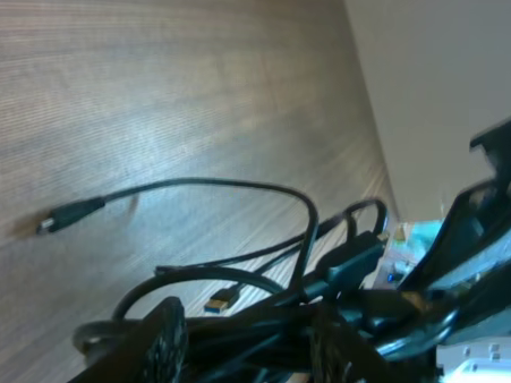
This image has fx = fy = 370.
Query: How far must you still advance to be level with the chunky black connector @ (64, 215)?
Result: 0.155m.
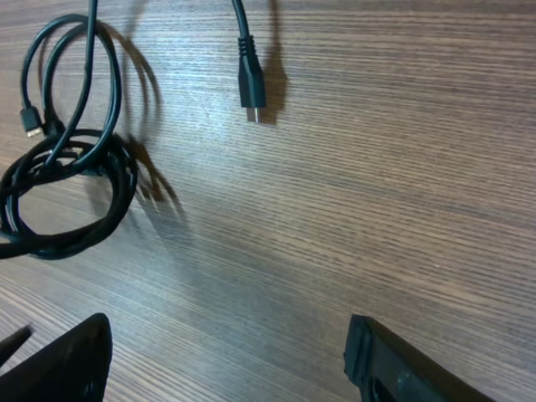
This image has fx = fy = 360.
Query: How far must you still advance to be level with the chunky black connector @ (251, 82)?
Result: 0.156m.
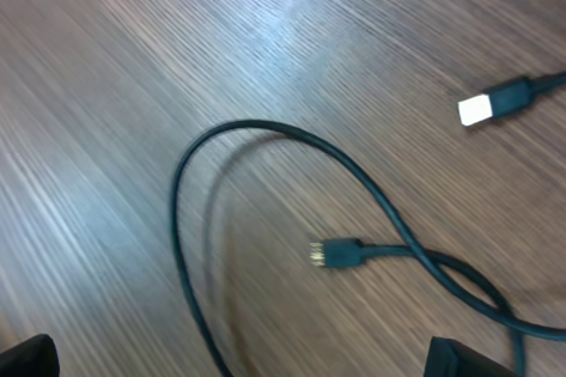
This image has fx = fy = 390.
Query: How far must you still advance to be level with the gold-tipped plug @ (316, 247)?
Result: 0.124m.
